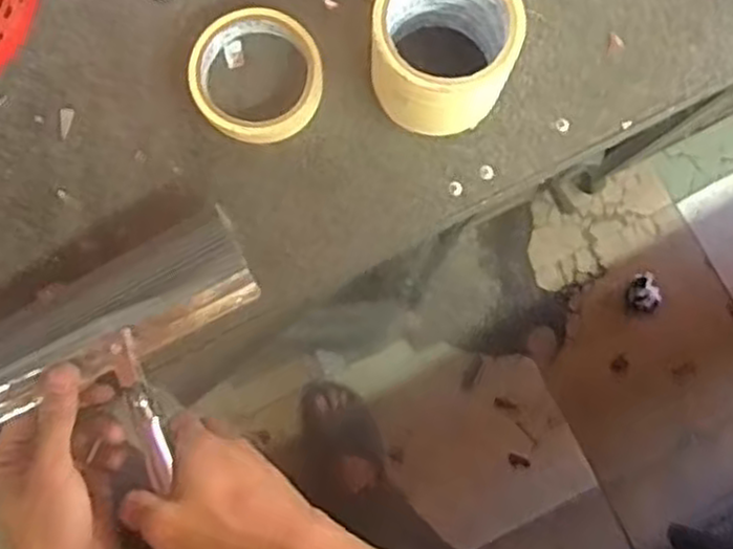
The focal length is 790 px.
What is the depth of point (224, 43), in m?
0.55
